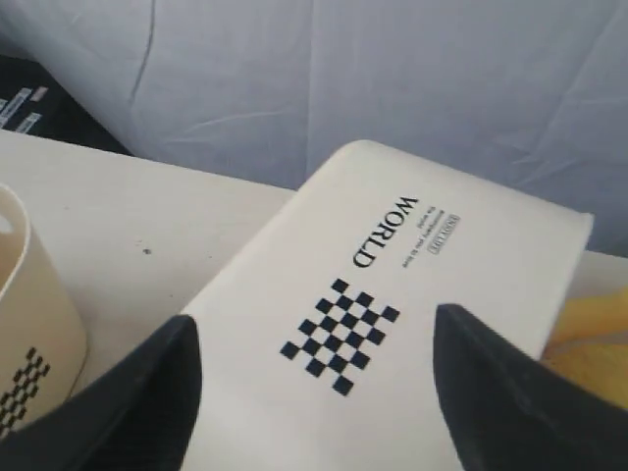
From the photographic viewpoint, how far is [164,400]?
94 mm

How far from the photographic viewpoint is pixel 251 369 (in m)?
0.201

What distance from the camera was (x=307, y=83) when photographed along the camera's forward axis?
0.495 meters

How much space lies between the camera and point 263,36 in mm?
470

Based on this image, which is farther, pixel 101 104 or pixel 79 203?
pixel 101 104

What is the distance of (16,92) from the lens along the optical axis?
2.443 feet

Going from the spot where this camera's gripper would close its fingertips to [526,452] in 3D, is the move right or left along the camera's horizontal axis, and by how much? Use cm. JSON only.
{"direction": "right", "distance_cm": 3.1}

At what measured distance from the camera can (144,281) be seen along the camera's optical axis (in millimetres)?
402

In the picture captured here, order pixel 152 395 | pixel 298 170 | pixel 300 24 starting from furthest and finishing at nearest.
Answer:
pixel 298 170
pixel 300 24
pixel 152 395

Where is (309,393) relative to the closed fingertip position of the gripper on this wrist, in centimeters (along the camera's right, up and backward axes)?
(-0.3, -3.7, -7.4)

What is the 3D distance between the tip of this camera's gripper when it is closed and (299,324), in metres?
0.095

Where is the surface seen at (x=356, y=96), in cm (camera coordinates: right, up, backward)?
(4.5, 12.2, -49.3)

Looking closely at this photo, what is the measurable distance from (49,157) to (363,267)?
0.389 m

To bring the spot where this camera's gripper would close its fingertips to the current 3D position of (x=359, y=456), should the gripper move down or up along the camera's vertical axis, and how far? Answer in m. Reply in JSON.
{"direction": "down", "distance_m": 0.055}

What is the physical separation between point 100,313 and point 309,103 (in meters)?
0.286

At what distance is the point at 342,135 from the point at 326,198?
28.8 cm

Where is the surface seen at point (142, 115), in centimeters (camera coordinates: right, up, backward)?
(-21.7, 12.9, -62.0)

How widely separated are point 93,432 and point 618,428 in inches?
2.90

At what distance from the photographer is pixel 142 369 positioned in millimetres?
90

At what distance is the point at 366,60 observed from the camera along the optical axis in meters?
0.459

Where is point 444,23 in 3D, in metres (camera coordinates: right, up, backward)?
(0.111, 0.163, -0.411)

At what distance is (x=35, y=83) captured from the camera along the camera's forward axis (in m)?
0.759

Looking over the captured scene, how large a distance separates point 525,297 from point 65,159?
17.32 inches

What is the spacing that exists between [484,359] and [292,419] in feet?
0.386

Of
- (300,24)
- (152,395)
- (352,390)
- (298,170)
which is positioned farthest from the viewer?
(298,170)

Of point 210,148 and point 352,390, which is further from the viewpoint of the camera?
point 210,148

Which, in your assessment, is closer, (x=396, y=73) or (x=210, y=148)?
(x=396, y=73)
